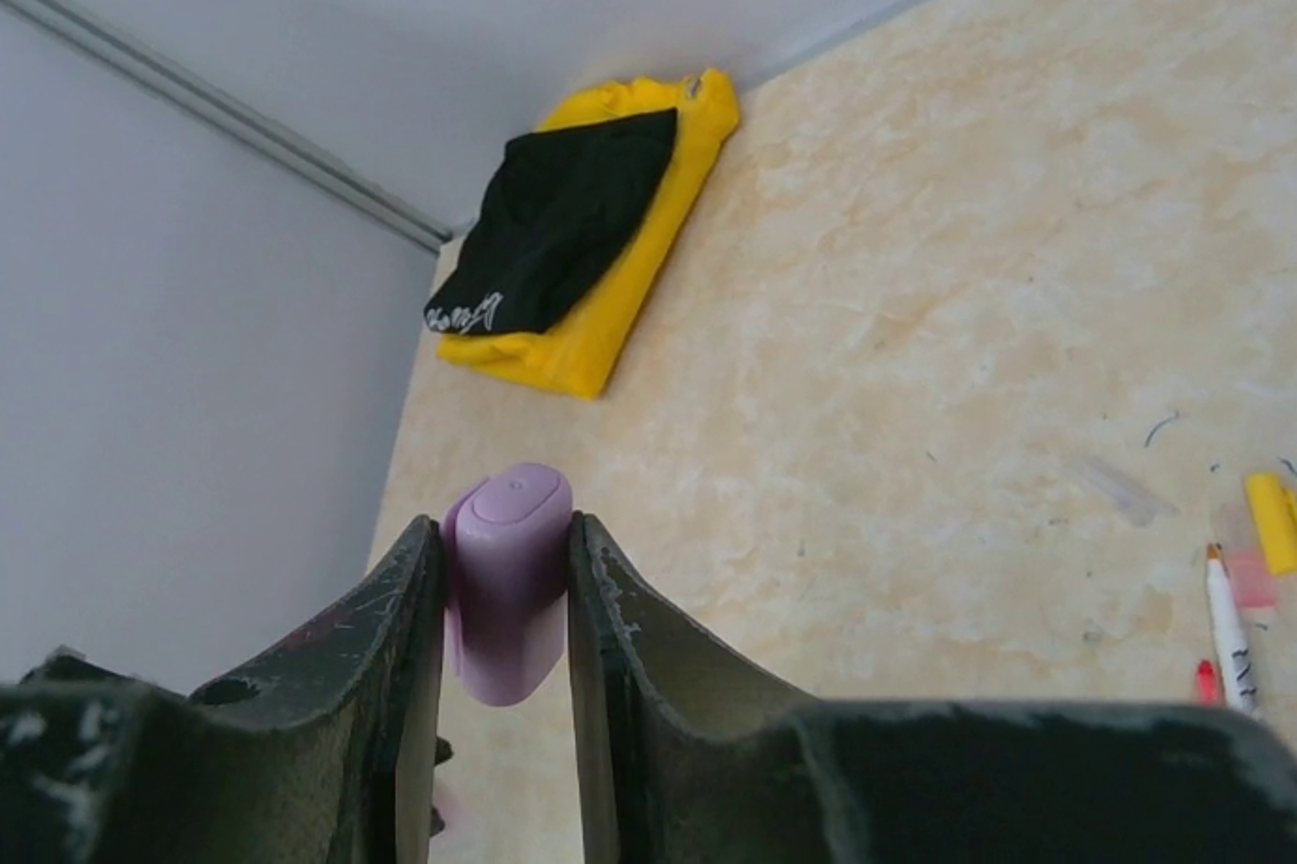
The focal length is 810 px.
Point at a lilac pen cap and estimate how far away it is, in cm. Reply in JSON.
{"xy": [506, 521], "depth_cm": 13.1}
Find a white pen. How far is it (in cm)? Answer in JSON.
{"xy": [1236, 668], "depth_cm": 31.7}
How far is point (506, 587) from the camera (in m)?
0.13
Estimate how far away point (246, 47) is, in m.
0.78
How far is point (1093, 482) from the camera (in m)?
0.38
